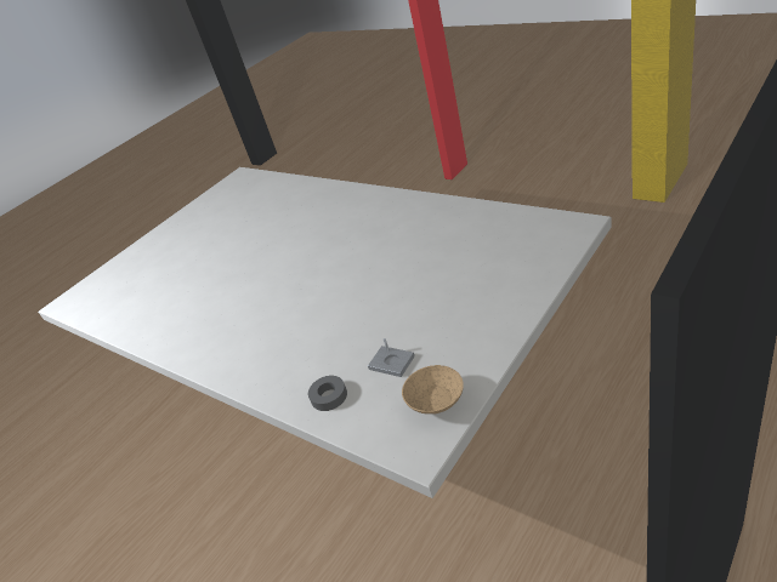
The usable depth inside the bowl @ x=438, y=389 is 3 cm.
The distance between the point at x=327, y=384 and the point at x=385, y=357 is 12 cm.
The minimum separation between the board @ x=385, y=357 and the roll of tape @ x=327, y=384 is 5 cm.
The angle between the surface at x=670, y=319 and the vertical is 0°.
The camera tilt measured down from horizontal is 36°.
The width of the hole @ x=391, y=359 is 3 cm.
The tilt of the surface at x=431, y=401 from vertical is 90°.
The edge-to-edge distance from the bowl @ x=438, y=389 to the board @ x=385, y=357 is 5 cm.
